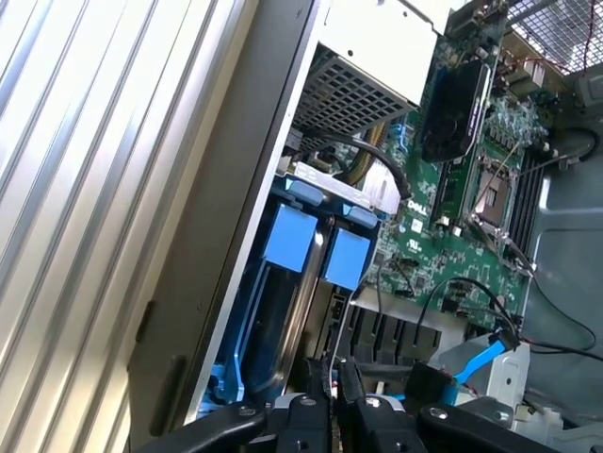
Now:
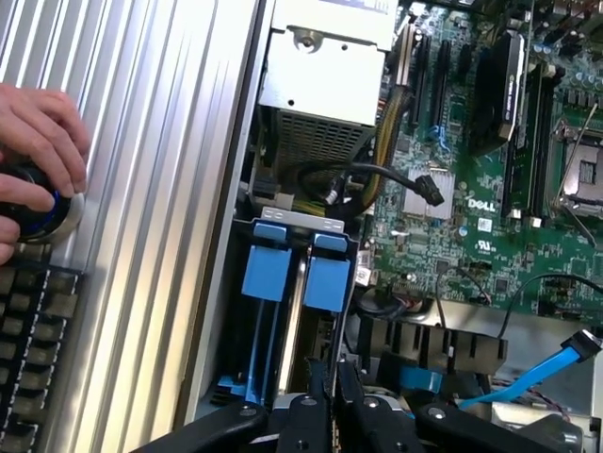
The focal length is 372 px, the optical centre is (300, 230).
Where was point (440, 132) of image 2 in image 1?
[402, 131]
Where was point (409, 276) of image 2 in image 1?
hidden
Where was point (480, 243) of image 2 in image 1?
[410, 241]
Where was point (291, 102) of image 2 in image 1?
[350, 53]
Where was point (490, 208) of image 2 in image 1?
[423, 211]
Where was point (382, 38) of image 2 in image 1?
[437, 19]
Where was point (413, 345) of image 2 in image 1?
[371, 331]
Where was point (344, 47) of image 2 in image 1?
[405, 14]
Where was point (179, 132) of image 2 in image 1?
[124, 46]
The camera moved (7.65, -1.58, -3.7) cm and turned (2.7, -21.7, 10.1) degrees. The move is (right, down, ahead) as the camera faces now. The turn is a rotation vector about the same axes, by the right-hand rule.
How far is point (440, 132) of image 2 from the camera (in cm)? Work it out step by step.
Same point in image 1: (402, 131)
Lens distortion: small
Corrected for the turn = (402, 131) rotated by (-2.7, 21.7, -10.1) degrees = (554, 99)
Shift in x = 554 - 440 = 114 px
Pixels from centre = 554 - 300 = 254 px
Depth = (focal length * move right - pixels from centre * move ahead) / shift = (372 * 7.65 - 254 * (-3.7)) / 114 = (2845.8 - (-939.8)) / 114 = 3785.6 / 114 = 33.2 cm
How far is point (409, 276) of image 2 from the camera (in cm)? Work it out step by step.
Same point in image 1: hidden, so can't triangulate
Depth ≈ 32.9 cm
